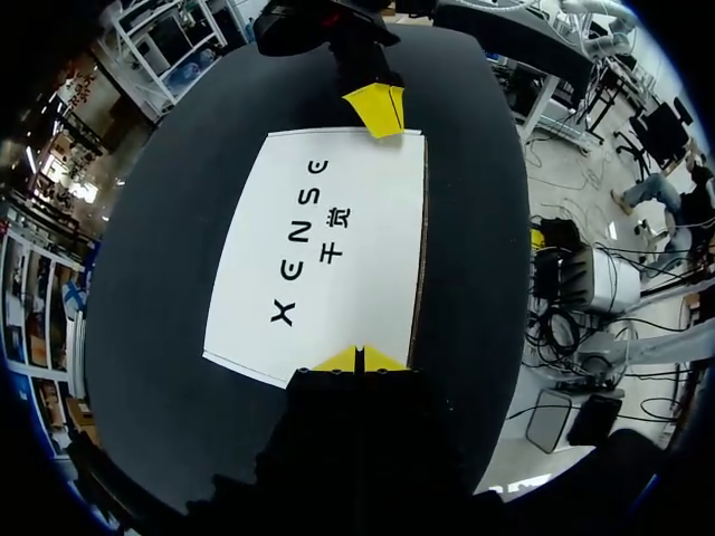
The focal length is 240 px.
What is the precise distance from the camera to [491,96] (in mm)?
221

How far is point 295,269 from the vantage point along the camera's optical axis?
136 mm

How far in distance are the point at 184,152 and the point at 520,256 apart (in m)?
0.451

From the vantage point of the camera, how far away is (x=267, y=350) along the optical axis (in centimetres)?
12.5

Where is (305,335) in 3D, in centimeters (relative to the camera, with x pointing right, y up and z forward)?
(-3.0, -4.1, 12.4)

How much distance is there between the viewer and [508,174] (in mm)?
187

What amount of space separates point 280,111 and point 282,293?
248mm

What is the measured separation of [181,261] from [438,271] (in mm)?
258

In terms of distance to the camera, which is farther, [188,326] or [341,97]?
[341,97]

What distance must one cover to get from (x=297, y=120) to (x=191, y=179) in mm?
159

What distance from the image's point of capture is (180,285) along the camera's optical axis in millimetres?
198

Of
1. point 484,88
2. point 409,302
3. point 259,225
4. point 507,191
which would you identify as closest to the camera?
point 409,302

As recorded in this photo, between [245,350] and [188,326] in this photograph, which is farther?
[188,326]

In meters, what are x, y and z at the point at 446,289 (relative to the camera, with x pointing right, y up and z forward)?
(0.064, -0.020, 0.167)

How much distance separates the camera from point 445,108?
218mm

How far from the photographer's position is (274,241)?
0.143 metres

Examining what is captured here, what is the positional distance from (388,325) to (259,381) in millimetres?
124

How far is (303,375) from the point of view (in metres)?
0.082

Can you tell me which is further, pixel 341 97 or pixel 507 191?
pixel 341 97

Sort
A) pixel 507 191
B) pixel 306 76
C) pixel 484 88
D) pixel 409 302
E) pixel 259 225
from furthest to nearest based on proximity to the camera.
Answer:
pixel 306 76, pixel 484 88, pixel 507 191, pixel 259 225, pixel 409 302

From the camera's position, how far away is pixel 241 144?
23.9cm

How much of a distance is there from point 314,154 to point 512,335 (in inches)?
8.16

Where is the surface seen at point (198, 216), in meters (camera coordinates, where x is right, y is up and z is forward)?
(-0.183, 0.052, 0.219)
